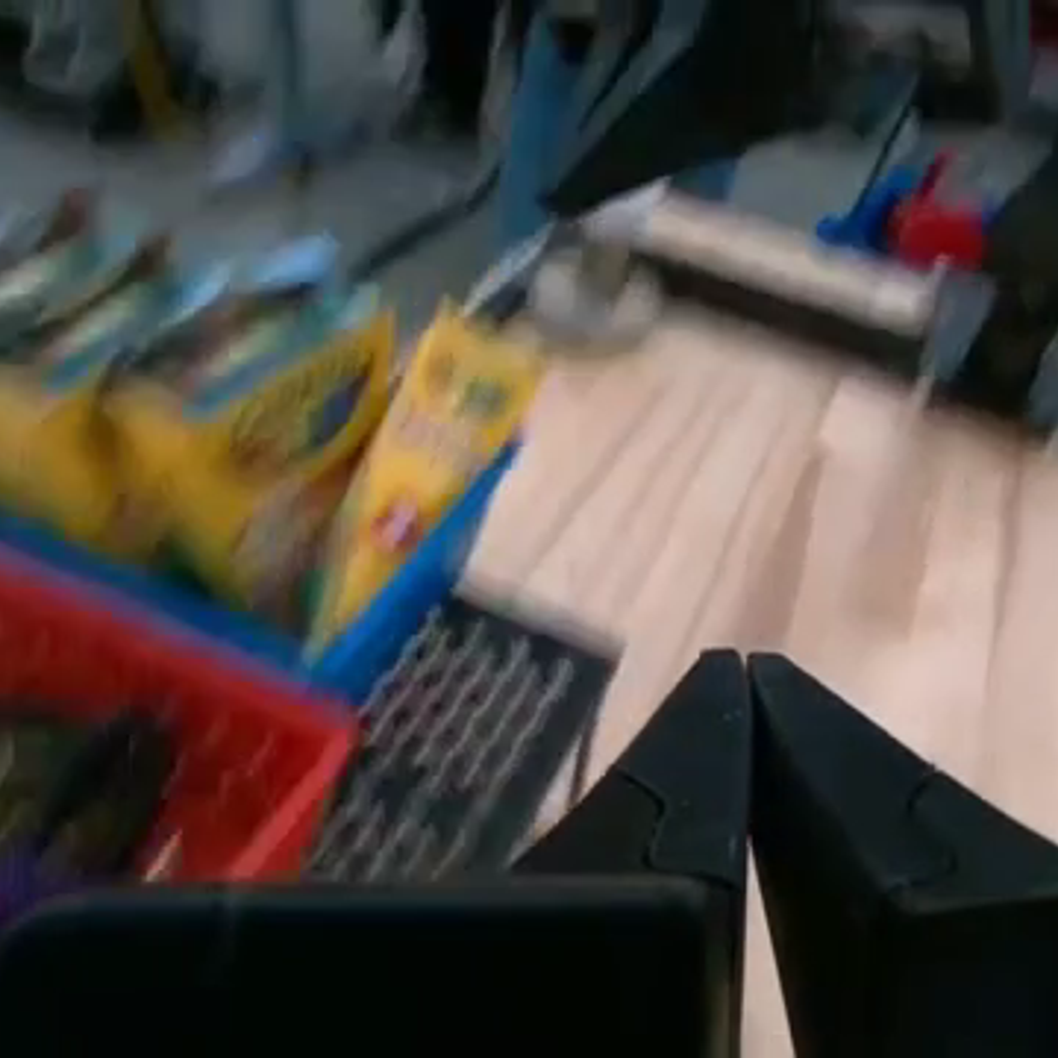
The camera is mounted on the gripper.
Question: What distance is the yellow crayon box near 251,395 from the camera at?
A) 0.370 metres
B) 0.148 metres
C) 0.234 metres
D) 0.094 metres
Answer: C) 0.234 metres

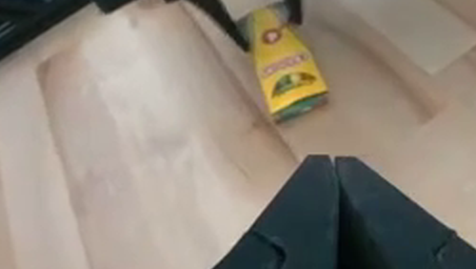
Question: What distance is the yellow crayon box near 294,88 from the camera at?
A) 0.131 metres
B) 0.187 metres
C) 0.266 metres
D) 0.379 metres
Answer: D) 0.379 metres

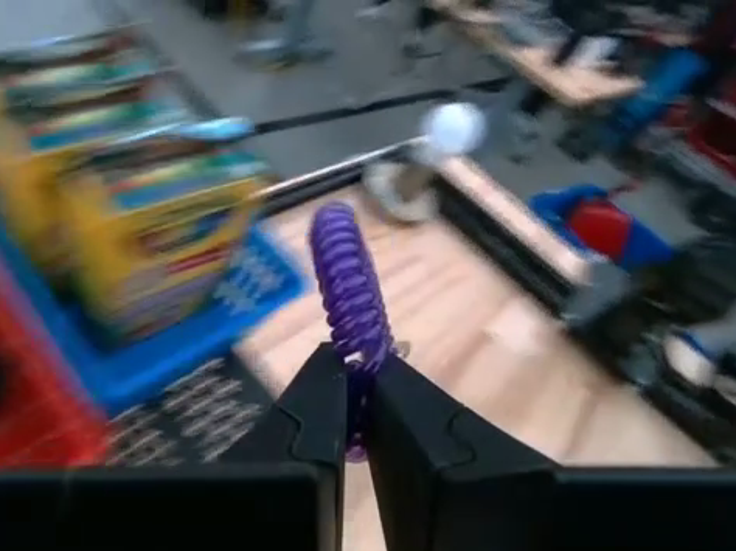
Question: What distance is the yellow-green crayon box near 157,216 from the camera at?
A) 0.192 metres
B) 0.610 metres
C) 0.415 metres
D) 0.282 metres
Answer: A) 0.192 metres

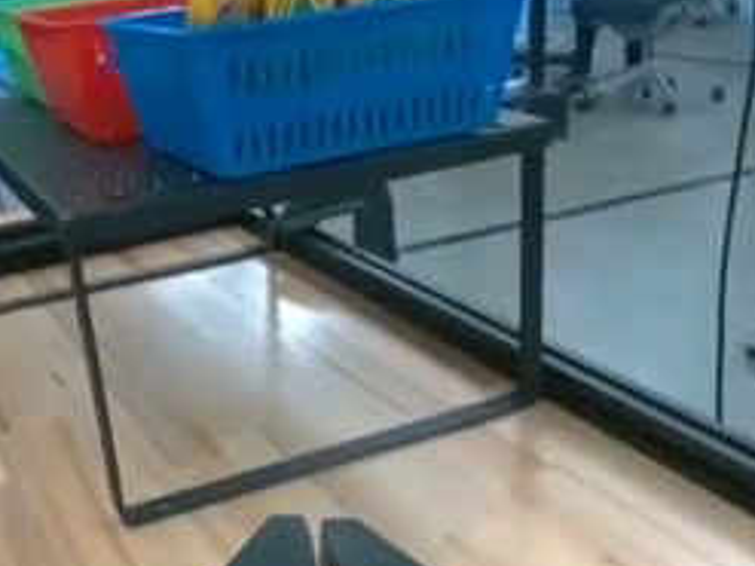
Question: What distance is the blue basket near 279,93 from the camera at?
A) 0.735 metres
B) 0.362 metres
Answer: B) 0.362 metres

